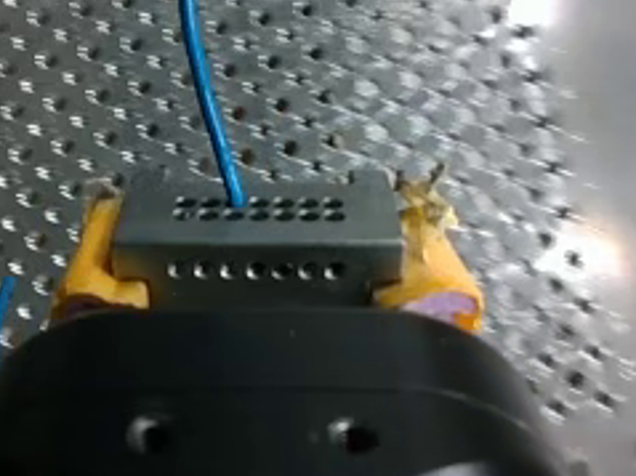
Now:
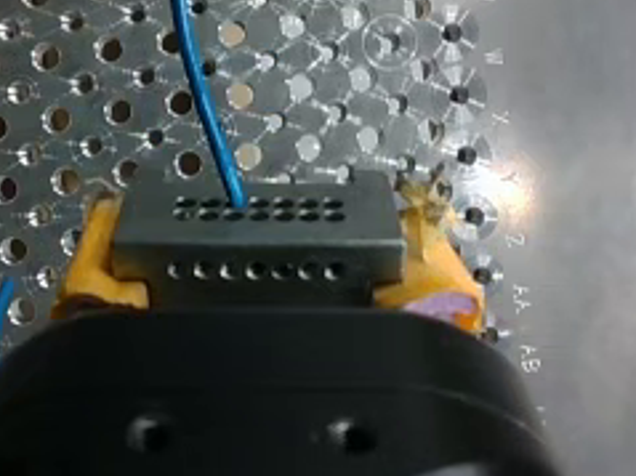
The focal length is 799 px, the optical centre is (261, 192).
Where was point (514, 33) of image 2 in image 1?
[582, 75]
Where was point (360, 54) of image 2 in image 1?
[465, 97]
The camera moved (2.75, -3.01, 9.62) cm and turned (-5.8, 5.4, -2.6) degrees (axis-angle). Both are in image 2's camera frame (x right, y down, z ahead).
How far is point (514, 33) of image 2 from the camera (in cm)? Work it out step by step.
Match in image 1: (582, 75)
Lens distortion: small
With the camera's turn undone = (582, 75) rotated by (5.8, -5.4, 2.6) degrees = (509, 9)
Shift in y = 9 - 33 = -24 px
Pixels from centre = 9 - 192 = -183 px
Depth = (focal length * move down - pixels from centre * move ahead) / shift = (799 * (-3.01) - (-183) * 9.62) / (-24) = (-2404.99 - (-1760.46)) / (-24) = -644.53 / (-24) = 26.9 cm
